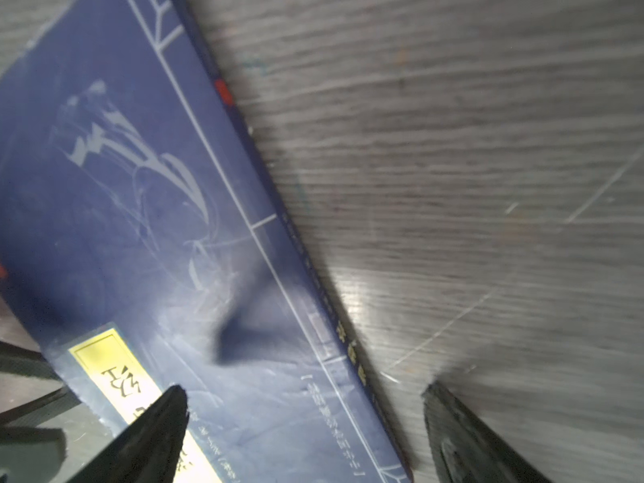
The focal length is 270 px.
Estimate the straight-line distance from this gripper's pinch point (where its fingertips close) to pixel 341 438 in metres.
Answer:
0.023

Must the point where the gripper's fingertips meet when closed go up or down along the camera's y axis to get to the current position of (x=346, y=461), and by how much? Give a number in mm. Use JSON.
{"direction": "down", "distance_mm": 31}

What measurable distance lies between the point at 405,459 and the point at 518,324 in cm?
7.0

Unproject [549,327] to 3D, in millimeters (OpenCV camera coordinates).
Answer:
(61, 22, 75)

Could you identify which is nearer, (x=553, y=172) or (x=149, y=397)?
(x=553, y=172)

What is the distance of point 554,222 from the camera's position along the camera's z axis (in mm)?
66

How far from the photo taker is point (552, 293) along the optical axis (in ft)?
0.235

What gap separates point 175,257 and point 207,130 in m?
0.042

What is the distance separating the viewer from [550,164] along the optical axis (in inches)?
2.44

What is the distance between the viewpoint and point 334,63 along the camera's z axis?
0.064 m

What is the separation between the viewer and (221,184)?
0.249 ft

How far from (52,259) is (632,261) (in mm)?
178

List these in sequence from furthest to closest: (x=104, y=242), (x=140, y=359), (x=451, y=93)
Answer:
1. (x=140, y=359)
2. (x=104, y=242)
3. (x=451, y=93)

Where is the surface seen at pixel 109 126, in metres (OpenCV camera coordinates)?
(-0.060, -0.030, 0.075)

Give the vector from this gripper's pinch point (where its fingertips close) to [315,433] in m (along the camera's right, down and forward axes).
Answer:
(-0.005, 0.020, 0.013)

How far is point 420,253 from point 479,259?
1.5cm

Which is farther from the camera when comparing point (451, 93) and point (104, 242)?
point (104, 242)

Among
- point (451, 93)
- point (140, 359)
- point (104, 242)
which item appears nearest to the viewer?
point (451, 93)

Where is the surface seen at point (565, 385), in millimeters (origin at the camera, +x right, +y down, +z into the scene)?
(70, 39, 80)

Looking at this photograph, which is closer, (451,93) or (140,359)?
(451,93)

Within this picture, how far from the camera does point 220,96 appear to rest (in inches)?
2.67

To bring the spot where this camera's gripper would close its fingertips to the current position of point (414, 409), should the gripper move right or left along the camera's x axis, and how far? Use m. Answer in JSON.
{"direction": "right", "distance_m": 0.031}

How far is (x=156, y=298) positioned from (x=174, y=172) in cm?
4.8

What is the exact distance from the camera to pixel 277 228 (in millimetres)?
79

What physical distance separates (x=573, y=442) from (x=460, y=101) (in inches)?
4.01

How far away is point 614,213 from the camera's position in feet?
0.204

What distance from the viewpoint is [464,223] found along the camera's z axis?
2.79 inches
